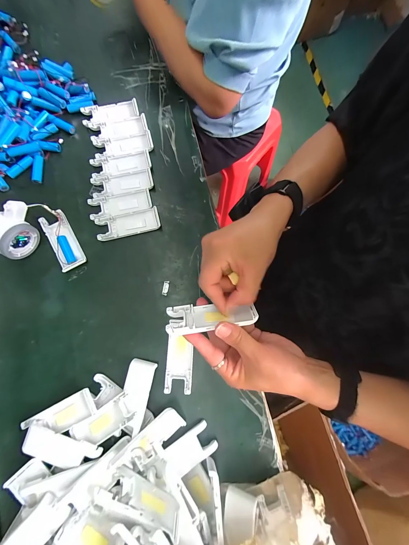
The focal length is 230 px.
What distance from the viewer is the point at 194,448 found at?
316mm

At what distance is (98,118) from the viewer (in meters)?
0.442

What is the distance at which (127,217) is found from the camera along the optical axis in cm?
39.6

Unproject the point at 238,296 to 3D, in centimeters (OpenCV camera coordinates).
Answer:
(3.8, 2.7, 25.4)

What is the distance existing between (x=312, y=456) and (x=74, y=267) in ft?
3.643

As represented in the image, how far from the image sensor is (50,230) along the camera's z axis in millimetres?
383

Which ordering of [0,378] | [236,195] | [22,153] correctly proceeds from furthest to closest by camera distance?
[236,195] > [22,153] > [0,378]

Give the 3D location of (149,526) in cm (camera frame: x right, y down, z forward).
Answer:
(-6.7, 30.7, 27.6)

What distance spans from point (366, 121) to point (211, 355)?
34.1 centimetres

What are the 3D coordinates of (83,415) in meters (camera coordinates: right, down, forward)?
(-0.169, 0.199, 0.319)

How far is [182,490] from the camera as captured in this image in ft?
0.923

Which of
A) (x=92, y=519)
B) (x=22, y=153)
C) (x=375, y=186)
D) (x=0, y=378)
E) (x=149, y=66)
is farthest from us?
(x=149, y=66)

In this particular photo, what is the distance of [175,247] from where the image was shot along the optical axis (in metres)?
0.389

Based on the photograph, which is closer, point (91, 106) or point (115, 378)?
point (115, 378)

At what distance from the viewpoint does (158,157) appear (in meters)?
0.427

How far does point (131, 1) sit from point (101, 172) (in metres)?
0.419

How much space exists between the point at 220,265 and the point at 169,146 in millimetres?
315

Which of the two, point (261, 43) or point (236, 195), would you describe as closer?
point (261, 43)

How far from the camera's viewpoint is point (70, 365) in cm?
34.1

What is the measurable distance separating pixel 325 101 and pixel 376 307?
1788 mm

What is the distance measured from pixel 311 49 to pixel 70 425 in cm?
229.0

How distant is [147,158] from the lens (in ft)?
1.368

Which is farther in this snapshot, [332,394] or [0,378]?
[0,378]
